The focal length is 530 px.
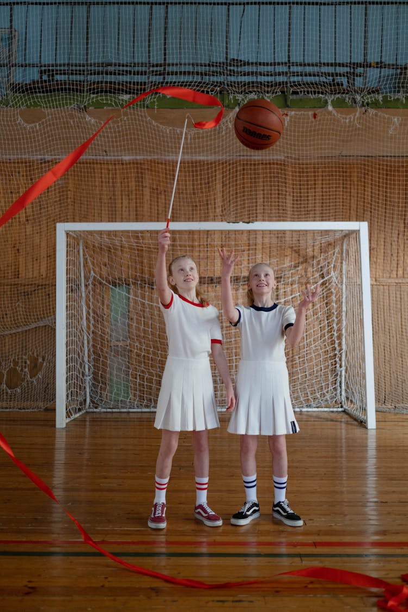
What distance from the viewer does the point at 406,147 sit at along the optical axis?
604cm

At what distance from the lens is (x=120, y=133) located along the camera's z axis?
5.77 m

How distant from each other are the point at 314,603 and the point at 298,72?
16.6ft

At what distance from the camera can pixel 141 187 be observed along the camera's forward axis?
6.42 meters

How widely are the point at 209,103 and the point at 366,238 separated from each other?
2.93 metres

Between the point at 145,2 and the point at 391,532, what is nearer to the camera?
the point at 391,532

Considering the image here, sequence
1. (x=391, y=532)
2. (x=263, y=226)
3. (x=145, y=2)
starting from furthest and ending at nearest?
(x=145, y=2)
(x=263, y=226)
(x=391, y=532)

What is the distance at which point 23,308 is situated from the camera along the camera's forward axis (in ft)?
20.8

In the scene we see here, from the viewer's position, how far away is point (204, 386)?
8.47 feet

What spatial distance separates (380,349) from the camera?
20.3ft

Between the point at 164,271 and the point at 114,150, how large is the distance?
410cm

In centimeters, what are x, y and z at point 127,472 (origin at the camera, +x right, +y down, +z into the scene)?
(-50, 108, 348)

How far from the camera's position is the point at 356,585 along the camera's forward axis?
1926 mm

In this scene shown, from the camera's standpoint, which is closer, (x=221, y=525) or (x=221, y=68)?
(x=221, y=525)

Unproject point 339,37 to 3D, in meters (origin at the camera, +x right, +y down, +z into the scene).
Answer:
(1.57, -3.12, 6.19)

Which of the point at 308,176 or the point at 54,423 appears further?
the point at 308,176

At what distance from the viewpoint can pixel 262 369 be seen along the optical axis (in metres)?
2.61

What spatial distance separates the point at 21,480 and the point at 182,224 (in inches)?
106

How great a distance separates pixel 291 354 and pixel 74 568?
14.4 feet

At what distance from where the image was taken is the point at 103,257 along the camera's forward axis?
628 centimetres

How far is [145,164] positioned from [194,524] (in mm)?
4803

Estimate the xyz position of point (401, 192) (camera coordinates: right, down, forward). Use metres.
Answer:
(2.35, -1.35, 6.35)

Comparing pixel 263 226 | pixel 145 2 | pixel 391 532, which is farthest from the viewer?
pixel 145 2
